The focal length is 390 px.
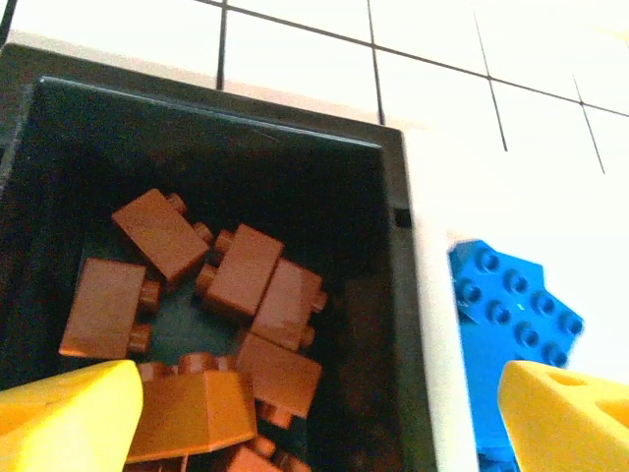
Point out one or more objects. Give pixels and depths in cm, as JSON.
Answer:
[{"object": "orange-brown plastic bricks", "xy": [247, 280], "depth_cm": 15.0}, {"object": "black rectangular tray", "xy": [393, 245], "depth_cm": 12.3}]

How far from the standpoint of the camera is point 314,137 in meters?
0.128

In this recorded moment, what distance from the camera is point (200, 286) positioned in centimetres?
14.8

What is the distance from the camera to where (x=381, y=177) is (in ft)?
0.440

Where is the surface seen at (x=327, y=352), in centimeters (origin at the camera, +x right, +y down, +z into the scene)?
(0.6, 4.8, 16.2)

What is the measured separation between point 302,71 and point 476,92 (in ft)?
0.447

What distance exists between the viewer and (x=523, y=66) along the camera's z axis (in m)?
0.316

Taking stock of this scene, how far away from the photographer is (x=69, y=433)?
69mm

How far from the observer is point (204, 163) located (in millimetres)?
136

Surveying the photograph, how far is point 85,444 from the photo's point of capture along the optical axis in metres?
0.074

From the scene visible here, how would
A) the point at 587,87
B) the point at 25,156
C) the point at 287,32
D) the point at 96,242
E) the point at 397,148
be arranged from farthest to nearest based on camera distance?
the point at 587,87 → the point at 287,32 → the point at 96,242 → the point at 397,148 → the point at 25,156

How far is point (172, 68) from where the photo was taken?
205 mm

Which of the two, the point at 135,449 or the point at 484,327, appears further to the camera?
the point at 484,327

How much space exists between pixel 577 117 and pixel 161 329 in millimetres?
351

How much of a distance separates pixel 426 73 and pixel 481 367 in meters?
0.207

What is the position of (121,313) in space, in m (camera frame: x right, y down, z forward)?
(-0.064, 0.025, 0.129)

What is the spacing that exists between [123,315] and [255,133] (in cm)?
7.4

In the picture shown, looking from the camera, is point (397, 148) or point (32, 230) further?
point (397, 148)
